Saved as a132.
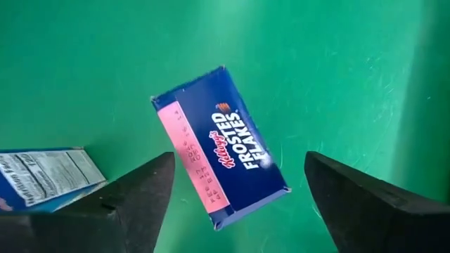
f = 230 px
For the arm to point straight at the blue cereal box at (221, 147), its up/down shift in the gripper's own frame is 14 mm up.
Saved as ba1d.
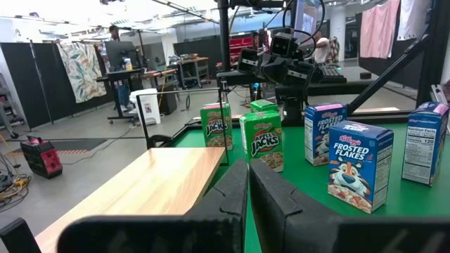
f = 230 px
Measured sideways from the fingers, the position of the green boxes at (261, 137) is 56 mm right.
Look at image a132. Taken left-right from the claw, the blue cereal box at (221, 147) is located 12 mm left.
